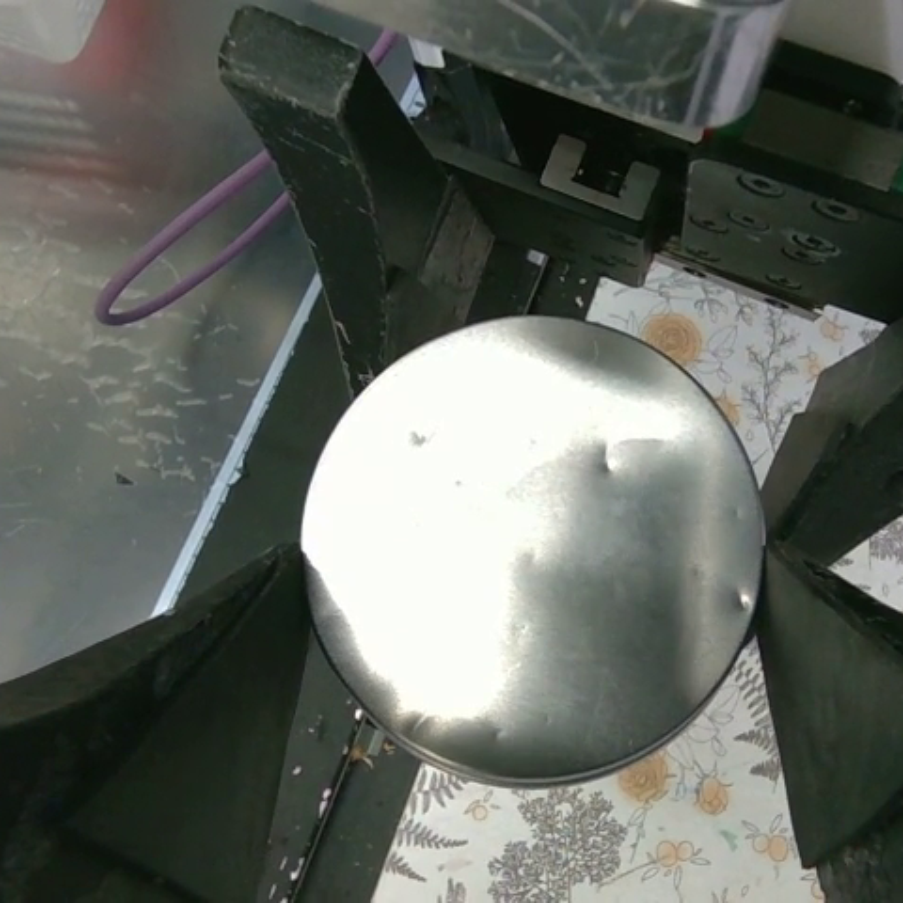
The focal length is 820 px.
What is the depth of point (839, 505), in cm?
14.3
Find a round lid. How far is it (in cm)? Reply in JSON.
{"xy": [531, 522], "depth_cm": 14.3}
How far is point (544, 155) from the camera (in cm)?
16.3
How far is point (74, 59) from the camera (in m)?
0.542
